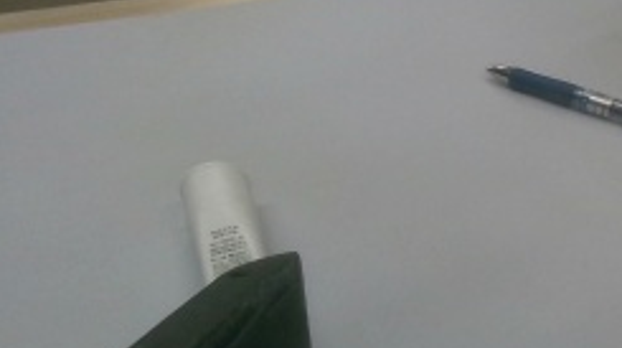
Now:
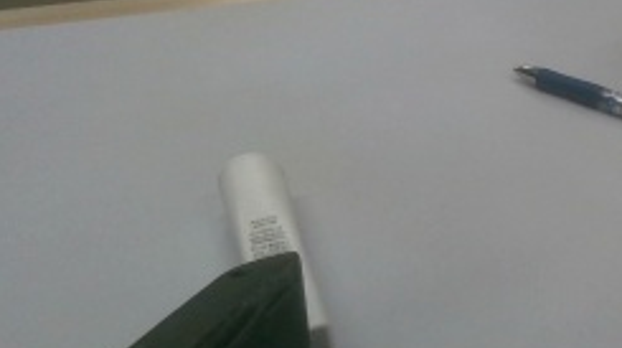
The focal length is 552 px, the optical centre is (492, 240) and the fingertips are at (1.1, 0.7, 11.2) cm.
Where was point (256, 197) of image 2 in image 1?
[218, 206]
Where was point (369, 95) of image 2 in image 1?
[341, 98]
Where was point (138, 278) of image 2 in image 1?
[98, 290]
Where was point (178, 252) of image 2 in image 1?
[140, 263]
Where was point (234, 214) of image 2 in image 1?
[195, 224]
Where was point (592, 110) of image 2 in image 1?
[566, 109]
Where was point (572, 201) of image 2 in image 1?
[545, 202]
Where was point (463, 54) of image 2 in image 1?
[437, 55]
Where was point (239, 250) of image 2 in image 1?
[200, 260]
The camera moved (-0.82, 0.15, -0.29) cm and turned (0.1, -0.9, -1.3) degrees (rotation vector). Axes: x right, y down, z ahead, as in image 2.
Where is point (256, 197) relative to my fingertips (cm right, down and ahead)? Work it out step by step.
In image 1: (218, 206)
Lens distortion: small
Corrected for the turn = (218, 206) rotated by (-0.1, 0.9, 1.3) degrees = (230, 201)
Parallax in x = 230 - 256 = -26 px
Pixels from centre = 230 - 492 = -262 px
Depth = (focal length × move right - pixels from centre × move ahead) / parallax = (552 × (-0.82) - (-262) × (-0.29)) / (-26) = (-452.64 - 75.98) / (-26) = -528.62 / (-26) = 20.3 cm
Right of the camera = (x - centre x) × depth / focal length = (256 - 492) × 20.3 / 552 = -8.7 cm
Down from the camera = (y - centre y) × depth / focal length = (197 - 240) × 20.3 / 552 = -1.6 cm
Offset = (right, down, depth) - fingertips = (-8.7, -1.6, 20.3) - (1.1, 0.7, 11.2) = (-9.8, -2.3, 9.1) cm
Would closing now pinch that exact spot? no
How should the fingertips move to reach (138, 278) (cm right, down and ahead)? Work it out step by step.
In image 1: (98, 290)
Lens distortion: small
Corrected for the turn = (98, 290) rotated by (-0.1, 0.9, 1.3) degrees = (110, 282)
Parallax in x = 110 - 138 = -28 px
Pixels from centre = 110 - 492 = -382 px
Depth = (focal length × move right - pixels from centre × move ahead) / parallax = (552 × (-0.82) - (-382) × (-0.29)) / (-28) = (-452.64 - 110.78) / (-28) = -563.42 / (-28) = 20.1 cm
Right of the camera = (x - centre x) × depth / focal length = (138 - 492) × 20.1 / 552 = -12.9 cm
Down from the camera = (y - centre y) × depth / focal length = (278 - 240) × 20.1 / 552 = 1.4 cm
Offset = (right, down, depth) - fingertips = (-12.9, 1.4, 20.1) - (1.1, 0.7, 11.2) = (-14.0, 0.7, 8.9) cm
Would closing now pinch that exact spot? no
